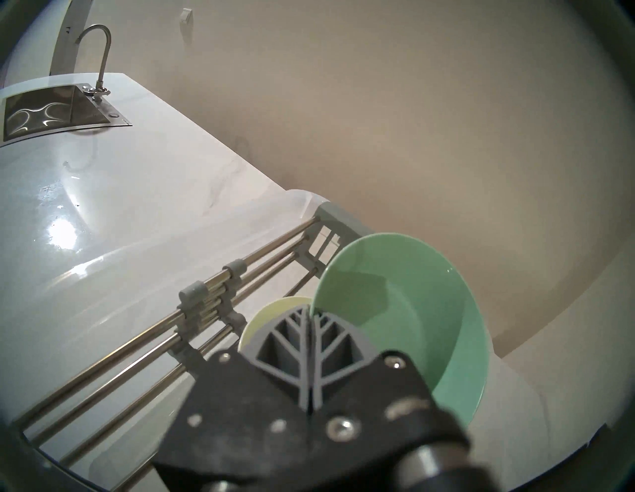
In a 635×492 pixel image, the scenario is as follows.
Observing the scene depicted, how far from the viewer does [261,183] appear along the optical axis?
785mm

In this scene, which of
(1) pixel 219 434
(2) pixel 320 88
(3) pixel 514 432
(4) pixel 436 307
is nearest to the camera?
(1) pixel 219 434

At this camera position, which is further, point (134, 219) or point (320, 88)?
point (320, 88)

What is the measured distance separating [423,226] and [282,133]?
717 mm

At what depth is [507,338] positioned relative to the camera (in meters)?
0.896

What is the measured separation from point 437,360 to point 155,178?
66.7 centimetres

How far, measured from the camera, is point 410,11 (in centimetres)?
66.7

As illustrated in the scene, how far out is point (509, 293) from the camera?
2.775 ft

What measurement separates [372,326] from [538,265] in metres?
0.986

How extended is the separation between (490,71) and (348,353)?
98.5 cm

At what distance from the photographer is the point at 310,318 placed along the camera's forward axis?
0.115 m

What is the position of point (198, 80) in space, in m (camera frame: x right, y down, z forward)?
(-0.604, -0.853, 1.136)

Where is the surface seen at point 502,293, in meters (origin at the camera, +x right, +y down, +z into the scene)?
(0.740, 0.197, 0.859)

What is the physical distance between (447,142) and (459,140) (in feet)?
0.138

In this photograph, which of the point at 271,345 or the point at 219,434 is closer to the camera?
the point at 219,434

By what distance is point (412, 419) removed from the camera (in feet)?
0.160

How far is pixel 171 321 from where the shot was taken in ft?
0.482

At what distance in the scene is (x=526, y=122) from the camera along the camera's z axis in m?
0.643

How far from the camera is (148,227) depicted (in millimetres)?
441

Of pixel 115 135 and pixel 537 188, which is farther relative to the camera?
pixel 537 188

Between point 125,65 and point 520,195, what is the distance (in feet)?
7.896

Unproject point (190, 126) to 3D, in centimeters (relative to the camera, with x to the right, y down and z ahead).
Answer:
(-48.2, -46.1, 88.6)

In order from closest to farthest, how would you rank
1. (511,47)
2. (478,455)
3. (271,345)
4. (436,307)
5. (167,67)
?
1. (271,345)
2. (436,307)
3. (478,455)
4. (511,47)
5. (167,67)
